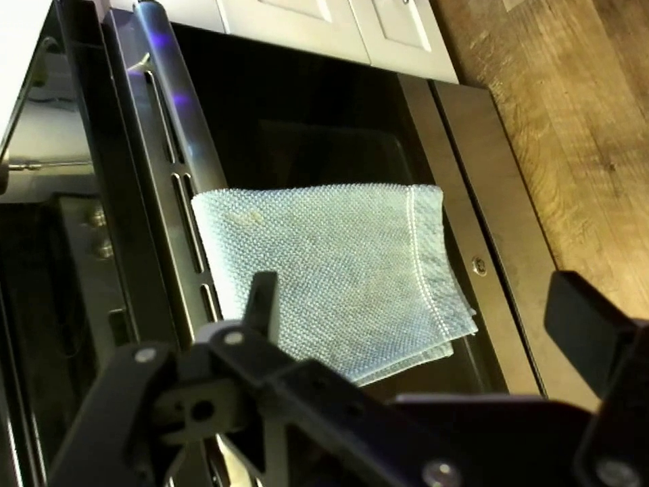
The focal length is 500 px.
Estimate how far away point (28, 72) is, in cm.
59.9
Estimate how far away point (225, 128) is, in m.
0.585
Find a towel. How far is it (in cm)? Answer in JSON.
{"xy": [376, 312], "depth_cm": 54.3}
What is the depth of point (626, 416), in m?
0.081
